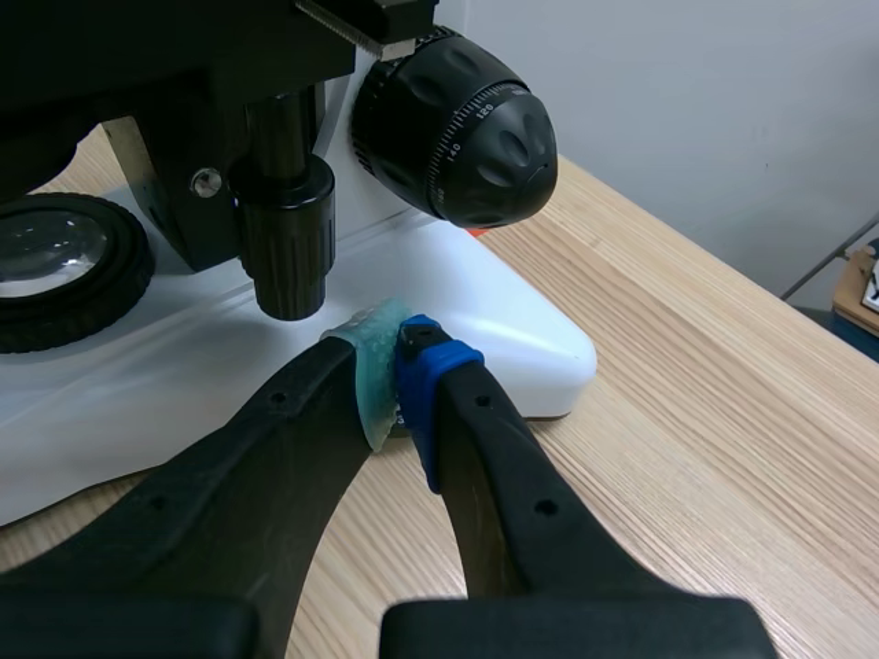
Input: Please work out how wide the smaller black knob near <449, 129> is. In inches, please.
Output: 2.7 inches.
